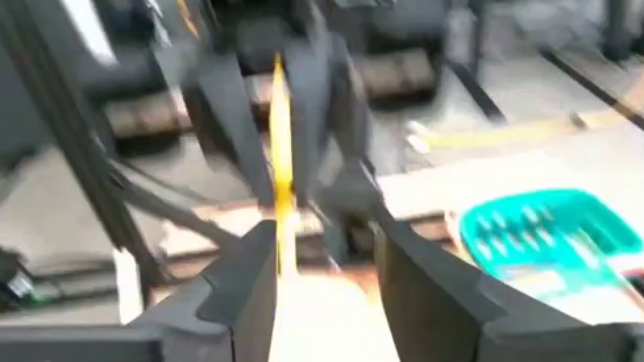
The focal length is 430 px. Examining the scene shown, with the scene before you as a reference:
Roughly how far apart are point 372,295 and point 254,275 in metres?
0.64

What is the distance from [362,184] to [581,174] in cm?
190.8

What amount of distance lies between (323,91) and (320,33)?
0.113ft

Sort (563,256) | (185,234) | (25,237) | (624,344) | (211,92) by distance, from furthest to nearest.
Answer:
1. (25,237)
2. (185,234)
3. (563,256)
4. (211,92)
5. (624,344)

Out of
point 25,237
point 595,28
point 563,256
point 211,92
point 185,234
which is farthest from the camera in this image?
point 595,28

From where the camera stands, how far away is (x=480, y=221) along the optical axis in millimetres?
700

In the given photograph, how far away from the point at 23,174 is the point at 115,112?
10.037 feet

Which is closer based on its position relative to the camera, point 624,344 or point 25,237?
point 624,344

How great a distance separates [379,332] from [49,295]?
0.56m

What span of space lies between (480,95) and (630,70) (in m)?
1.07

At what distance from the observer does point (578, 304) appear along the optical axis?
0.64 metres

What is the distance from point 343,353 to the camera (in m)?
0.61

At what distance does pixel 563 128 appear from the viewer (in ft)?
7.98

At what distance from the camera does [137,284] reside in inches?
26.12

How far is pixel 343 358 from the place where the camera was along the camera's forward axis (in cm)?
60.7

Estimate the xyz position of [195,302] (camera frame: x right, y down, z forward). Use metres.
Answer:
(-0.019, 0.018, 0.064)

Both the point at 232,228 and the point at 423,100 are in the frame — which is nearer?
the point at 423,100

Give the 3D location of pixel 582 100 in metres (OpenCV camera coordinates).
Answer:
(1.537, -0.479, 2.617)

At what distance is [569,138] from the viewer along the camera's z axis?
7.719ft

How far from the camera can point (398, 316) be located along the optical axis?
0.09 m

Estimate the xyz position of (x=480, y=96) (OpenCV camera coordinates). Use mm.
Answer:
(947, -511, 2631)

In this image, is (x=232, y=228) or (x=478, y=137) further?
(x=478, y=137)

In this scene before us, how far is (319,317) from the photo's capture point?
65.9cm
